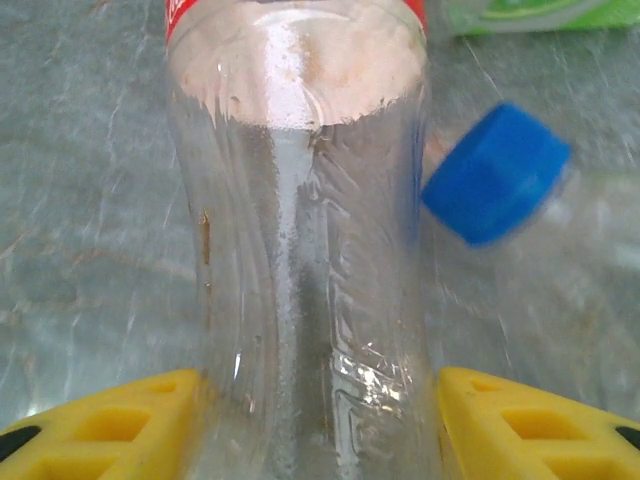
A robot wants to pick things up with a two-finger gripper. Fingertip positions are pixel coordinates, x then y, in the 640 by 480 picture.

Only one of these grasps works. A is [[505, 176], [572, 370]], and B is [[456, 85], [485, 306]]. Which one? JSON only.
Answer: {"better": "B", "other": "finger_hits_object"}

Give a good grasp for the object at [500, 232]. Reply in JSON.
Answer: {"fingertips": [[434, 283], [492, 107]]}

